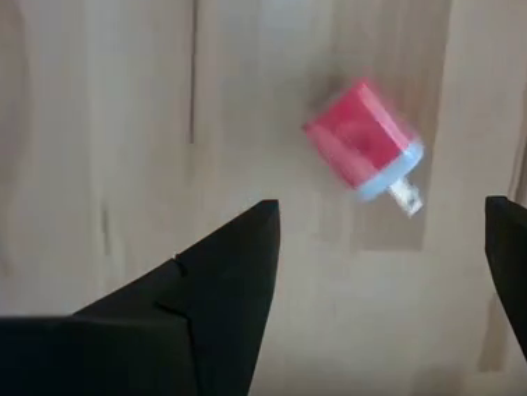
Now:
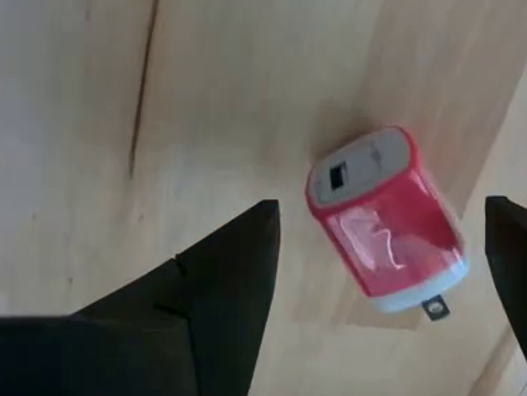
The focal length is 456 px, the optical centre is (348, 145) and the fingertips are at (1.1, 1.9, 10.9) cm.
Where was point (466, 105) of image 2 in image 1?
[414, 56]
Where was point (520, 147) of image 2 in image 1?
[466, 84]
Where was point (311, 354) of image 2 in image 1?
[339, 277]
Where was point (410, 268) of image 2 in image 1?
[372, 157]
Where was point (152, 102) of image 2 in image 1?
[201, 83]
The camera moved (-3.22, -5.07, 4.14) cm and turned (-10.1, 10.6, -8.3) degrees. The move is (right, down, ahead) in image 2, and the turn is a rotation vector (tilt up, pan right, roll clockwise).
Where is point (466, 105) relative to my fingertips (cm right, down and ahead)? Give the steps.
Same point in image 1: (414, 56)
Lens distortion: small
Corrected for the turn = (414, 56) rotated by (10.1, -10.6, 8.3) degrees = (349, -25)
Disparity in y = -25 - 105 = -130 px
Pixels from centre = -25 - 145 = -170 px
Depth = (focal length · move down - pixels from centre · move ahead) / disparity = (456 · (-5.07) - (-170) · 4.14) / (-130) = (-2311.92 - (-703.8)) / (-130) = -1608.12 / (-130) = 12.4 cm
Right of the camera = (x - centre x) · depth / focal length = (466 - 348) · 12.4 / 456 = 3.2 cm
Down from the camera = (y - centre y) · depth / focal length = (105 - 145) · 12.4 / 456 = -1.1 cm
From the fingertips = (right, down, depth) - fingertips = (3.2, -1.1, 12.4) - (1.1, 1.9, 10.9) = (2.1, -3.0, 1.5) cm
Would the fingertips close on that exact spot? no
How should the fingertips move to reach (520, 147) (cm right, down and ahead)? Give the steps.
Same point in image 1: (466, 84)
Lens distortion: small
Corrected for the turn = (466, 84) rotated by (10.1, -10.6, 8.3) degrees = (395, 15)
Disparity in y = 15 - 147 = -132 px
Pixels from centre = 15 - 145 = -130 px
Depth = (focal length · move down - pixels from centre · move ahead) / disparity = (456 · (-5.07) - (-130) · 4.14) / (-132) = (-2311.92 - (-538.2)) / (-132) = -1773.72 / (-132) = 13.4 cm
Right of the camera = (x - centre x) · depth / focal length = (520 - 348) · 13.4 / 456 = 5.1 cm
Down from the camera = (y - centre y) · depth / focal length = (147 - 145) · 13.4 / 456 = 0.1 cm
From the fingertips = (right, down, depth) - fingertips = (5.1, 0.1, 13.4) - (1.1, 1.9, 10.9) = (4.0, -1.8, 2.5) cm
Would the fingertips close on that exact spot? no
